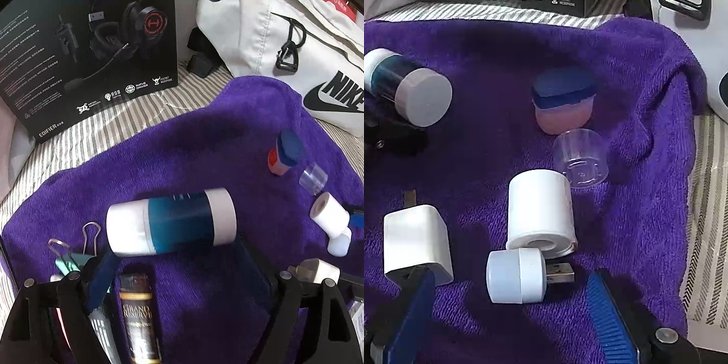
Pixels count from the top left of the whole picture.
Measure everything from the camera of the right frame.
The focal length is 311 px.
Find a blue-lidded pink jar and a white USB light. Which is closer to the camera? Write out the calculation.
Blue-lidded pink jar: pixel (563, 98), depth ≈ 15.4 cm
White USB light: pixel (523, 275), depth ≈ 11.5 cm
Comparison: 11.5 < 15.4
Closer: white USB light
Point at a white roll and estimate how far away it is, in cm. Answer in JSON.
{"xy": [540, 212], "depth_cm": 12.2}
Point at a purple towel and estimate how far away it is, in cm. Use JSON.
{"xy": [485, 53], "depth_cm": 21.4}
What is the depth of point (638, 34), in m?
0.175
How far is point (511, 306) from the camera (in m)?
0.129
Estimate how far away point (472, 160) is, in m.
0.175
